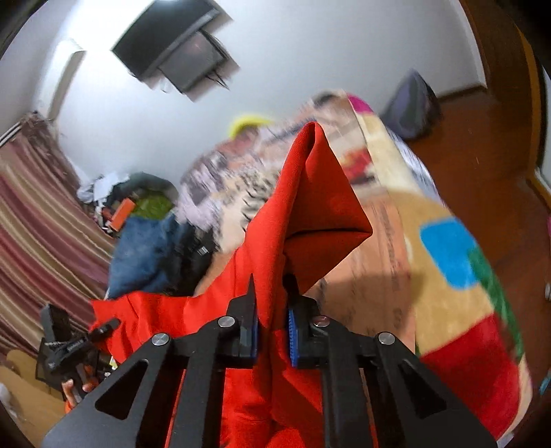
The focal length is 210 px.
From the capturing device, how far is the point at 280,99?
1241 millimetres

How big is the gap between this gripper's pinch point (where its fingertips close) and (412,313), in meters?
0.16

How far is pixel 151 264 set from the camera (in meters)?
0.41

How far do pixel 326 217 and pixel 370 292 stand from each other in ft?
0.48

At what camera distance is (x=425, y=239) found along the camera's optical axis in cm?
22.0

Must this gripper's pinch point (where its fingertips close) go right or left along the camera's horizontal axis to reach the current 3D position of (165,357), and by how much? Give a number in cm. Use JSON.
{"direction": "left", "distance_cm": 3.6}

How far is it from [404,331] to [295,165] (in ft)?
0.63

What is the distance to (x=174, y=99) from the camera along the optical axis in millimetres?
1199

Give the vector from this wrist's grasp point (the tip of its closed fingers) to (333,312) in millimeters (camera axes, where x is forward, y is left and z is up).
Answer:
(85, -70, -56)

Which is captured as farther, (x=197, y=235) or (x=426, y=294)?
(x=197, y=235)

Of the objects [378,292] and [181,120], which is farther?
[181,120]

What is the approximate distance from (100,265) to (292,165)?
2059mm

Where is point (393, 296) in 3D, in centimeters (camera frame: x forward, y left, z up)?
(19.6, -13.7, -7.4)

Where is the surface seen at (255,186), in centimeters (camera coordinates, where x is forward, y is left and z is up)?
(52.6, 3.5, 10.4)

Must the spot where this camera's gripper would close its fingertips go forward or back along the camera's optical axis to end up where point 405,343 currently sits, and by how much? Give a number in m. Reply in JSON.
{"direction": "forward", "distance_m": 0.025}

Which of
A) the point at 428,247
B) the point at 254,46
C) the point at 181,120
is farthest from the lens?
the point at 181,120

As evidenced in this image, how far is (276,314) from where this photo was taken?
0.09 meters

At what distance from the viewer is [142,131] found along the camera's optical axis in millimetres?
1360

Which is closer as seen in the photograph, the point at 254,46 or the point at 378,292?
the point at 378,292

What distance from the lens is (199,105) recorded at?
4.119ft

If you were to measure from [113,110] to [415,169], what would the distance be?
1.98 metres

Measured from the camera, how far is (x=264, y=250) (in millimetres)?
94

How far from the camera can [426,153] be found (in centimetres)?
91.0

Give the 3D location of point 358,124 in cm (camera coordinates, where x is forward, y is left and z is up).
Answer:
(55.8, -27.7, 31.9)

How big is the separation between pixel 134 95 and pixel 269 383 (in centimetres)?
180.7

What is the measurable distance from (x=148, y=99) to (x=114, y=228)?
103.2cm

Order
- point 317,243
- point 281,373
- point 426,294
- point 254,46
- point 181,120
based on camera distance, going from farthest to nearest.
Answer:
point 181,120, point 254,46, point 426,294, point 317,243, point 281,373
